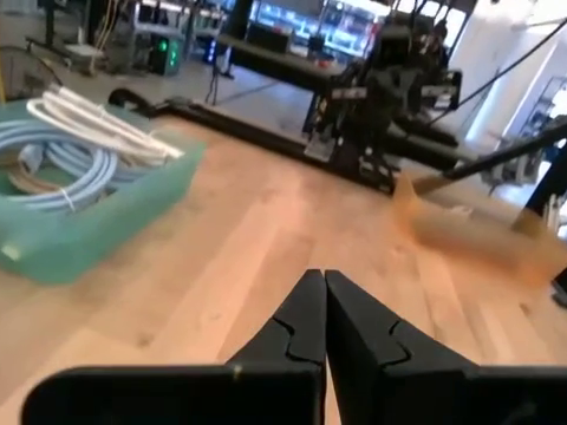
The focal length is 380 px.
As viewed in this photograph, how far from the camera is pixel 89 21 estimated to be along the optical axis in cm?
407.3

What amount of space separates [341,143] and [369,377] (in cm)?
71.3

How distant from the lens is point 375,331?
70 millimetres

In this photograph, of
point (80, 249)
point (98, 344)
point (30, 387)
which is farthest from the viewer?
point (80, 249)

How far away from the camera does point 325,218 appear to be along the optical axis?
0.55m

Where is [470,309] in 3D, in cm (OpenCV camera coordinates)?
(22.0, 11.5, 44.4)

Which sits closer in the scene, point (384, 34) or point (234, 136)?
point (384, 34)

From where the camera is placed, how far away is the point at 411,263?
0.50 metres

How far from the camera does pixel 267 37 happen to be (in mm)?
1076

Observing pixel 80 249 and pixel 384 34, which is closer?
pixel 80 249

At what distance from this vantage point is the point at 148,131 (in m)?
0.48

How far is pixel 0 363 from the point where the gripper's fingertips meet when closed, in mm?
228

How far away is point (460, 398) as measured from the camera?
0.122 ft

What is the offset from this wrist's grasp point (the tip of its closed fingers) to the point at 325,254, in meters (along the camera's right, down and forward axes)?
(0.040, 0.030, 0.349)

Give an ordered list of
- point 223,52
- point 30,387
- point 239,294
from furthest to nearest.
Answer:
point 223,52 > point 239,294 > point 30,387

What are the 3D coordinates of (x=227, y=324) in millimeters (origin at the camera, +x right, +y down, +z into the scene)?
(-46, 91, 311)

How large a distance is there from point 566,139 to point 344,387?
30.43 inches

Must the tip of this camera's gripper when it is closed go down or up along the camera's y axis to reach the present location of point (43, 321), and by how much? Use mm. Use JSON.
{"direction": "down", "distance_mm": 55}

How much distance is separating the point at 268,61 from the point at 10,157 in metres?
0.84

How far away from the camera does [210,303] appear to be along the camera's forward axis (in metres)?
0.33

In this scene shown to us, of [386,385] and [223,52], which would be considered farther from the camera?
[223,52]

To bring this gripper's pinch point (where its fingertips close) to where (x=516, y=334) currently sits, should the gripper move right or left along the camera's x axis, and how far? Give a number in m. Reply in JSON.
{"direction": "right", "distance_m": 0.255}

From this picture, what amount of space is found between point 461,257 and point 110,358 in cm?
49.4

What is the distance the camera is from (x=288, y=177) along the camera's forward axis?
0.65 m

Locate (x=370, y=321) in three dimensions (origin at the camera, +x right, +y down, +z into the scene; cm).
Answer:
(1.7, 2.1, 7.4)

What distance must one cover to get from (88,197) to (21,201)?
0.150ft

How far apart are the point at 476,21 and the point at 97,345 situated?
4.94 meters
